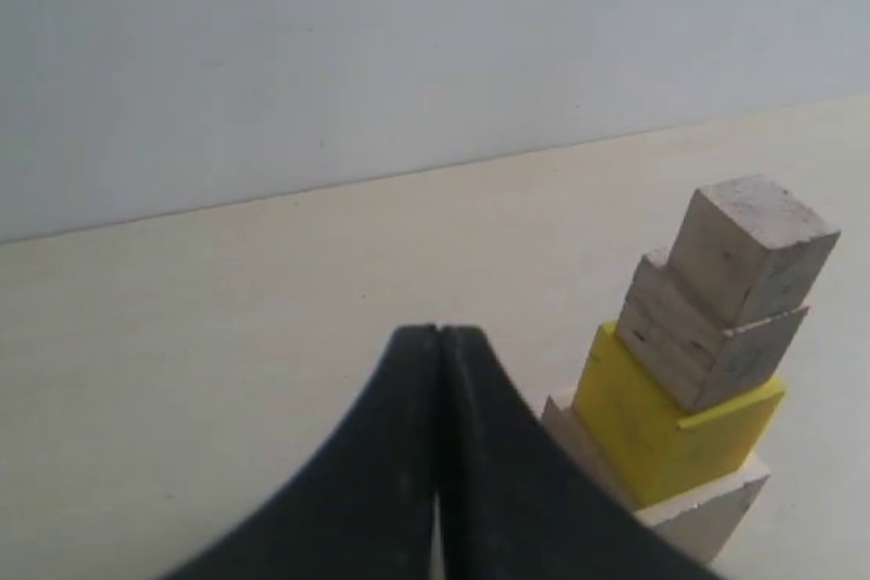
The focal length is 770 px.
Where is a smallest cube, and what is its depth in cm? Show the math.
Position in the image: (750, 250)
Opposite edges: (711, 309), (783, 188)
Apparent size = √((783 - 711)² + (309 - 188)²) = 141 px
True size ≈ 5.6 cm
Distance = focal length · true size / apparent size = 770 · 5.6 / 141 = 30.6 cm
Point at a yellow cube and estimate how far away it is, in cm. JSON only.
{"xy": [667, 449], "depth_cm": 33.4}
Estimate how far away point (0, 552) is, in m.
0.379
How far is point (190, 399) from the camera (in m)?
0.462
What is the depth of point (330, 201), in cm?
62.6
